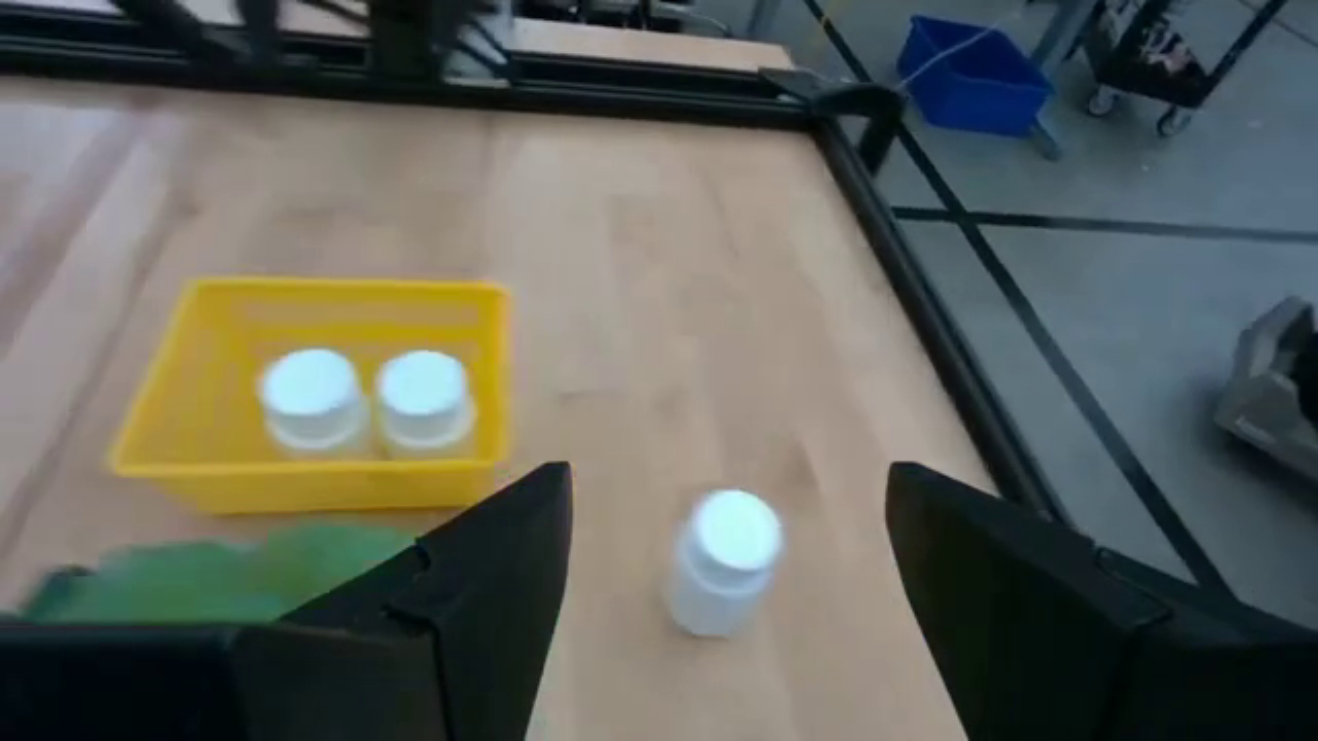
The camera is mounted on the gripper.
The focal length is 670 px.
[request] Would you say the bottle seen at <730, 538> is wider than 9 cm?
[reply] Nope.
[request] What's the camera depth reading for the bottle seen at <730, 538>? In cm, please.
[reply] Approximately 26.7 cm.
